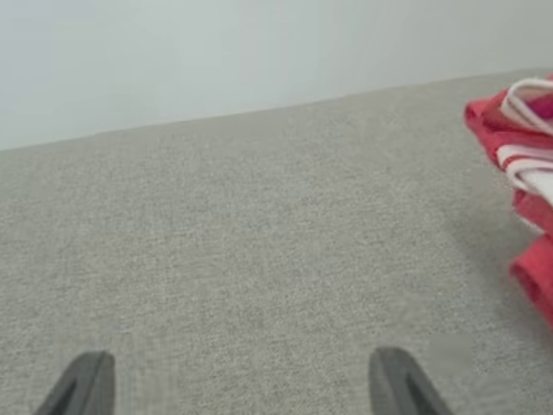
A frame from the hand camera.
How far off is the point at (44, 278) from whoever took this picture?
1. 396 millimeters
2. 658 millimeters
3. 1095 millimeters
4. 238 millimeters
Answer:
4. 238 millimeters
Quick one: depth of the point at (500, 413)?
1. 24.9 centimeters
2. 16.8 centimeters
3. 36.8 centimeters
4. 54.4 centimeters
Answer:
2. 16.8 centimeters
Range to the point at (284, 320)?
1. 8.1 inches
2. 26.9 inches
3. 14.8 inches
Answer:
1. 8.1 inches
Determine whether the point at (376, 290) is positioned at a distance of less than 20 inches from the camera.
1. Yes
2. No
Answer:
1. Yes
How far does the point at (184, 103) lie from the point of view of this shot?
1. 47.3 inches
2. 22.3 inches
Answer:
2. 22.3 inches
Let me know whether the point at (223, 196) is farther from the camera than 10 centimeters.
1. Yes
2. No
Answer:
1. Yes
